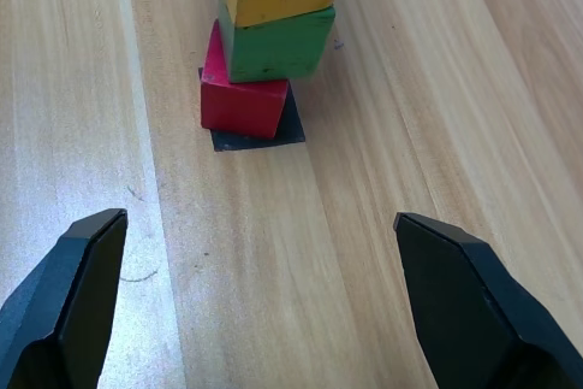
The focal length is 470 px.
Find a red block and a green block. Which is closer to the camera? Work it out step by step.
Red block: at (243, 107), depth ≈ 23.6 cm
Green block: at (280, 48), depth ≈ 20.6 cm
Depths: 20.6 < 23.6
Closer: green block
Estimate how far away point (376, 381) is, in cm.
20.9
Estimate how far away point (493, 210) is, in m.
0.244
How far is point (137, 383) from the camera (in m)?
0.206
